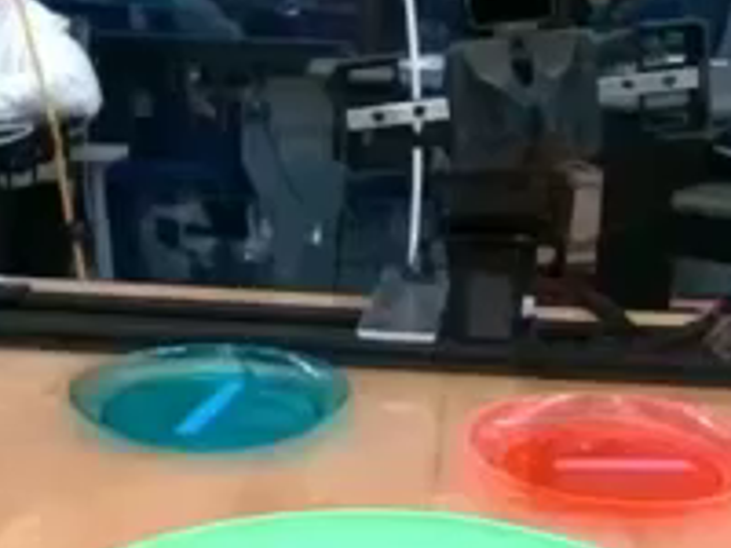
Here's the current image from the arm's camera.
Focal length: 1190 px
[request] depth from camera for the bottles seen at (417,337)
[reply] I don't see the bottles anywhere in the frame.
[request] Determine whether the table seen at (367,476) is positioned farther from the camera than the spot at pixel (188,27).
[reply] no
